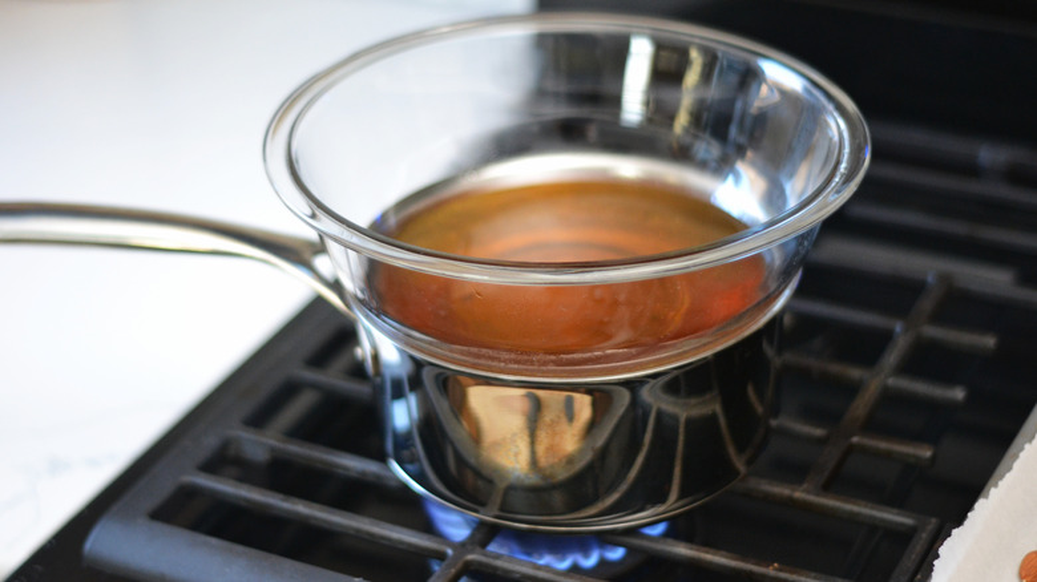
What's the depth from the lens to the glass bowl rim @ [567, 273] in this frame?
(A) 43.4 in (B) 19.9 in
(B) 19.9 in
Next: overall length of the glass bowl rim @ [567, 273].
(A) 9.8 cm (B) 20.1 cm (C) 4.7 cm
(B) 20.1 cm
